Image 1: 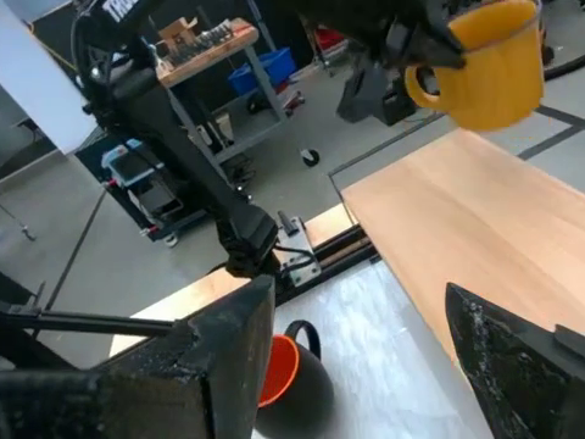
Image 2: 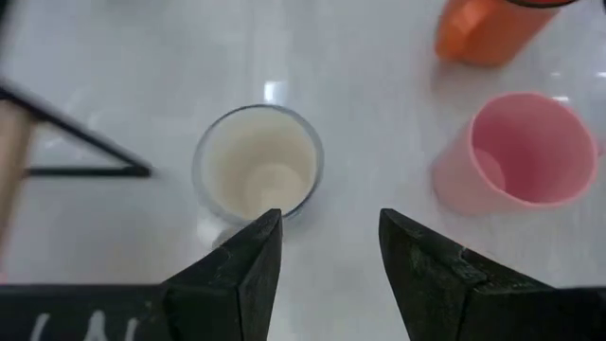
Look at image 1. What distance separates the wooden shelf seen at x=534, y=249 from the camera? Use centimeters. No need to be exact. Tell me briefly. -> The wooden shelf seen at x=534, y=249 sits about 34cm away.
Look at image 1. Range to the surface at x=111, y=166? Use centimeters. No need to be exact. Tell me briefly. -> Its depth is about 248cm.
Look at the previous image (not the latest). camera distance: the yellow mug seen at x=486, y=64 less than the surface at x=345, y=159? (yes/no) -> Yes.
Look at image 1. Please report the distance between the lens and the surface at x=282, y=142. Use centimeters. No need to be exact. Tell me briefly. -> Looks like 340cm.
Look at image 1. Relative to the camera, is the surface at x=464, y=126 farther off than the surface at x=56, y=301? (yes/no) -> No.
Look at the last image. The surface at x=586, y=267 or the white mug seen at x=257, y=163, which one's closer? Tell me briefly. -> The closer one is the white mug seen at x=257, y=163.
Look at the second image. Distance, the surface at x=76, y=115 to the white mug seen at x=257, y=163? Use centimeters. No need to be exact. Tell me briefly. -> Looks like 25cm.
